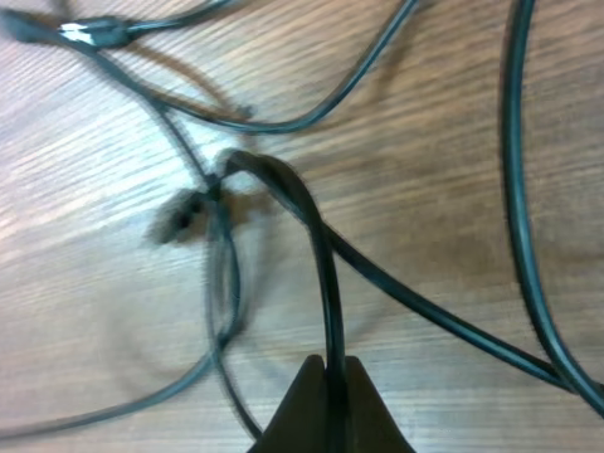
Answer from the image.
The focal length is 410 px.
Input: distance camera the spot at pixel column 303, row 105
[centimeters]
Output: Approximately 12.3 centimeters.
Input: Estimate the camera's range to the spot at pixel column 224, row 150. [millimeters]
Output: The spot at pixel column 224, row 150 sits about 139 millimeters away.
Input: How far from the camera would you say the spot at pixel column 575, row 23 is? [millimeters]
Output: Around 89 millimeters.
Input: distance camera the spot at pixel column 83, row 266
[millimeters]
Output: Its depth is about 179 millimeters.
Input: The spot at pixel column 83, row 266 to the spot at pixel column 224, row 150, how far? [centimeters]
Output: Somewhere around 8.8 centimeters.
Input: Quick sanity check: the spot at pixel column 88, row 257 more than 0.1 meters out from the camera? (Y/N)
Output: Y
